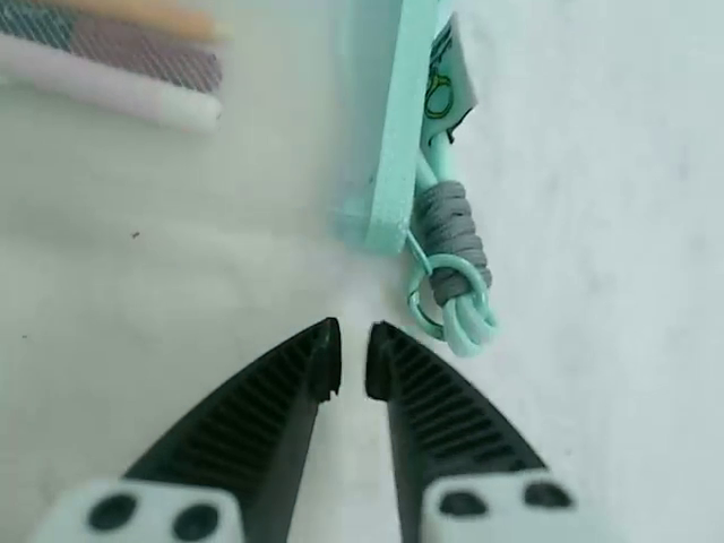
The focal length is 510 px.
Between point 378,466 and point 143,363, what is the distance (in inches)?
2.80

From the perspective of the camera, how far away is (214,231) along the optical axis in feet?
0.49

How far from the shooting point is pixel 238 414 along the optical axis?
9.9cm

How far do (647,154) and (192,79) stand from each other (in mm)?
149

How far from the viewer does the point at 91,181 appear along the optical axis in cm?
14.9

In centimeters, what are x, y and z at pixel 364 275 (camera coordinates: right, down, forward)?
(-0.3, 0.1, 15.3)

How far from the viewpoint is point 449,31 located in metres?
0.15

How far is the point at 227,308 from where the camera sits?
5.75 inches

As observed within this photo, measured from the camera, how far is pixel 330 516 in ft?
0.46

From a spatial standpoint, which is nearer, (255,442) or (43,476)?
(255,442)

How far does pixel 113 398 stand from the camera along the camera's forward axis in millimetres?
139

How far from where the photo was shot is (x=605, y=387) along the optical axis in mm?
155

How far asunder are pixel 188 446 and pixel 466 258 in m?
0.09

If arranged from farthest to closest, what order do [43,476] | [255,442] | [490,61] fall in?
[490,61], [43,476], [255,442]

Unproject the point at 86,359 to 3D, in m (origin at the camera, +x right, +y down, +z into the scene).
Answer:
(-0.078, 0.024, 0.140)

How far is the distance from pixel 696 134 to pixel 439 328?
0.11m

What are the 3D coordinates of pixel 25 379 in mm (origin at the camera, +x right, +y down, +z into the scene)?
(-94, 29, 137)

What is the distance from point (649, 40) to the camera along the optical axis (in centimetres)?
18.0

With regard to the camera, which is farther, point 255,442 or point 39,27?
point 39,27

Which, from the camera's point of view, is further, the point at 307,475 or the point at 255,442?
the point at 307,475

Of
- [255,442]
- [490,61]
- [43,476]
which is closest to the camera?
[255,442]

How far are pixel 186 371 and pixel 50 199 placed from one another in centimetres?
6.3
